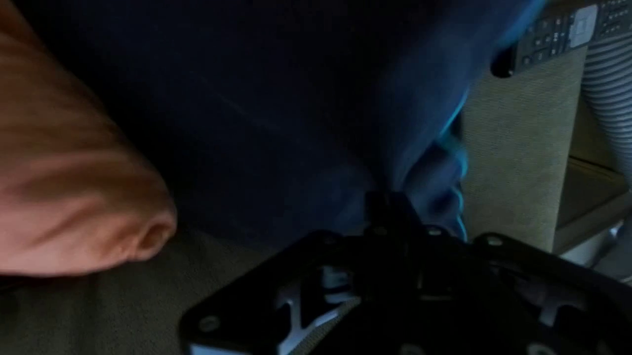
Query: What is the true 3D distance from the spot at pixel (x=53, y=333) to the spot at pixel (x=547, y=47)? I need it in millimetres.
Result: approximately 548 mm
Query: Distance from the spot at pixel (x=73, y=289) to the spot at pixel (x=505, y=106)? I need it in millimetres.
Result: approximately 506 mm
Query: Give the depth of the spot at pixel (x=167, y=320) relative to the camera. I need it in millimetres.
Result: approximately 356 mm
